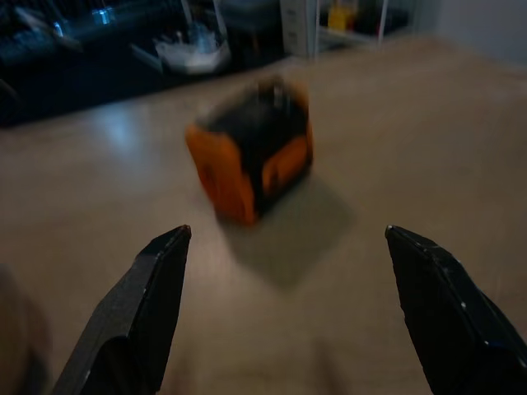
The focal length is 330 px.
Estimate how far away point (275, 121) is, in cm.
22.4
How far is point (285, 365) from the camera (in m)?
0.171
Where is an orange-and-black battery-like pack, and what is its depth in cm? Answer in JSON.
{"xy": [251, 157], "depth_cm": 21.7}
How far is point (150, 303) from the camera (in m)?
0.073
